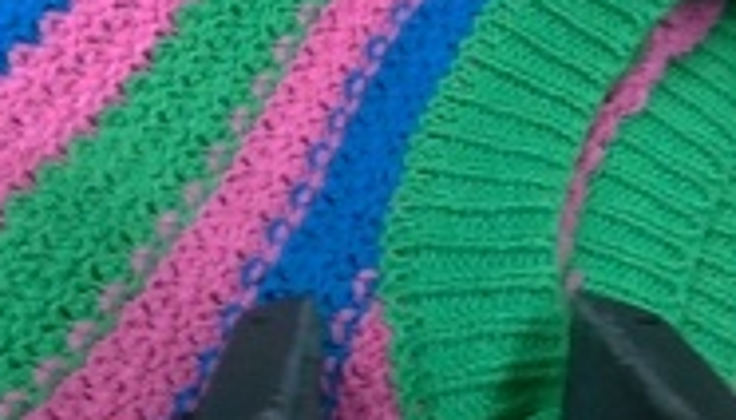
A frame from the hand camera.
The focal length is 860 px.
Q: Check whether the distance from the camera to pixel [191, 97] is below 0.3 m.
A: yes
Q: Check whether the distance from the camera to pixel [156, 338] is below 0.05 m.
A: no
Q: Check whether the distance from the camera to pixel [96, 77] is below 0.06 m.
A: no
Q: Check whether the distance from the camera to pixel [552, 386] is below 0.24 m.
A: yes
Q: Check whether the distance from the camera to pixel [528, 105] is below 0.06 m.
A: no
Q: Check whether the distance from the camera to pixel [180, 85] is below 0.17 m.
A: yes
